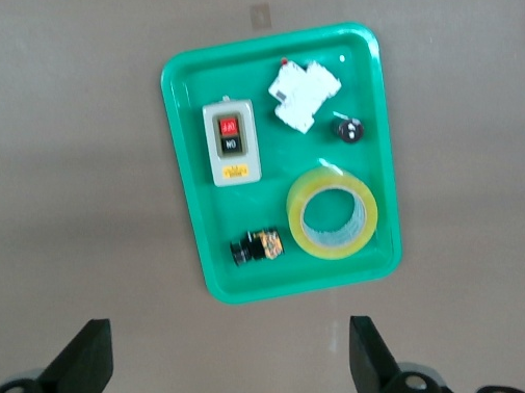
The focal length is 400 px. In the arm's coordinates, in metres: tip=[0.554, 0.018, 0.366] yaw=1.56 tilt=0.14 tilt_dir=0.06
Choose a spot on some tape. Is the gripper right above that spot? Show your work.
Tape: pixel (332, 245)
Where the gripper would land: (246, 164)
Gap right in the image ≈ 0.106 m
Gap up in the image ≈ -0.110 m
Image right, in the arm's axes = (cos(yaw), sin(yaw)) = (cos(1.56), sin(1.56)) = (0.011, 1.000)
Image up, in the arm's axes = (-sin(yaw), cos(yaw)) = (-1.000, 0.011)
Move = gap right × image right + gap up × image up = 0.106 × (0.011, 1.000) + (-0.110) × (-1.000, 0.011) = (0.111, 0.105) m
Target = tip + move = (0.554, 0.018) + (0.111, 0.105) = (0.665, 0.123) m
Distance to move = √(0.111² + 0.105²) = 0.153 m
Lined up (within 0.02 m)? 0.153 ≥ 0.02, so no
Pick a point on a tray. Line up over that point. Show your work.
Tray: pixel (239, 70)
Where the gripper would land: (246, 164)
Gap right in the image ≈ -0.006 m
Gap up in the image ≈ 0.110 m
Image right, in the arm's axes = (cos(yaw), sin(yaw)) = (cos(1.56), sin(1.56)) = (0.011, 1.000)
Image up, in the arm's axes = (-sin(yaw), cos(yaw)) = (-1.000, 0.011)
Move = gap right × image right + gap up × image up = -0.006 × (0.011, 1.000) + 0.110 × (-1.000, 0.011) = (-0.110, -0.005) m
Target = tip + move = (0.554, 0.018) + (-0.110, -0.005) = (0.444, 0.013) m
Distance to move = √((-0.110)² + (-0.005)²) = 0.110 m
Lined up to begin with (within 0.02 m)? 0.110 ≥ 0.02, so no
